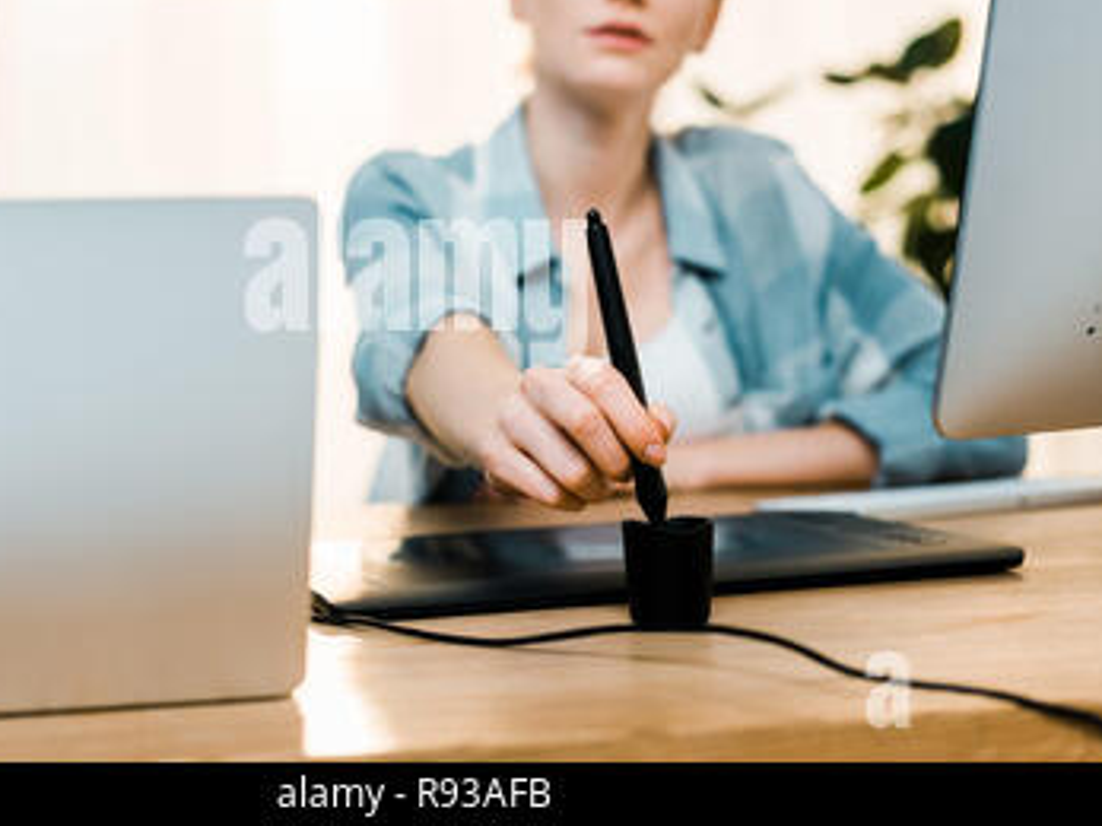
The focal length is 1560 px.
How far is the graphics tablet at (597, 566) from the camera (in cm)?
81.6
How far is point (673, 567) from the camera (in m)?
0.698
